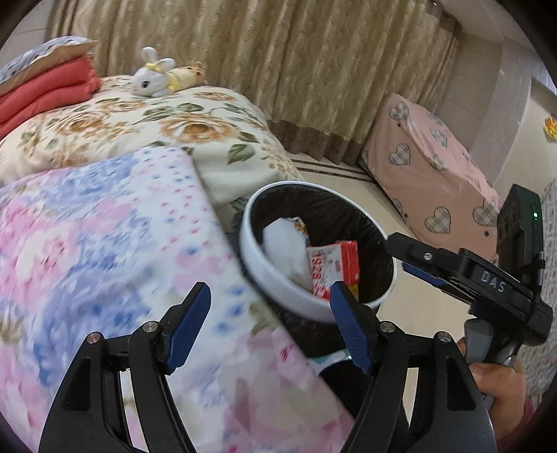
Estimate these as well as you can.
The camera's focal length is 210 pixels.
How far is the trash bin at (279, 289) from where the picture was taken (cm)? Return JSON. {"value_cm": 18.6}
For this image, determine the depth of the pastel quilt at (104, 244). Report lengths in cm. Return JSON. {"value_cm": 19.4}
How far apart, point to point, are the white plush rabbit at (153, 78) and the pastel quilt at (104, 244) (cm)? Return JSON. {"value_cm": 66.4}
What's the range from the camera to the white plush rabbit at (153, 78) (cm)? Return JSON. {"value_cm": 52.8}
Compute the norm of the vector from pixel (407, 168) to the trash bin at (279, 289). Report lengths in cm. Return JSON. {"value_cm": 161.3}
